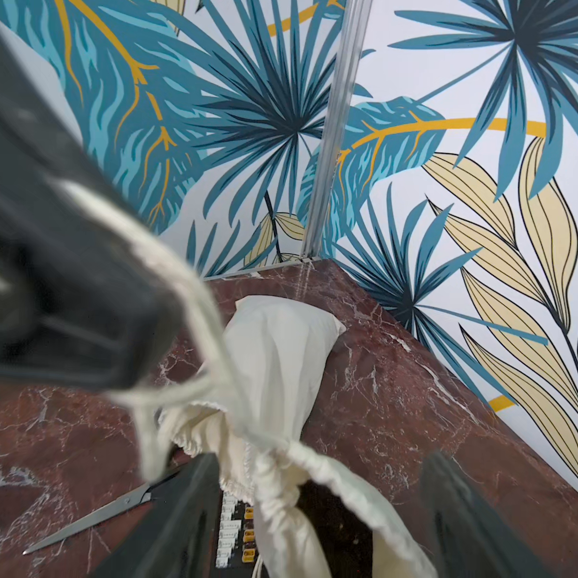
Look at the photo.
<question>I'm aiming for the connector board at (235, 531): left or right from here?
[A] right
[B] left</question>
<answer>B</answer>
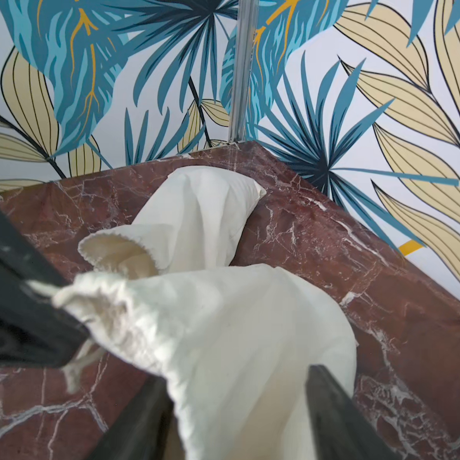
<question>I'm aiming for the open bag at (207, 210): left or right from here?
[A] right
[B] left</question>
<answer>B</answer>
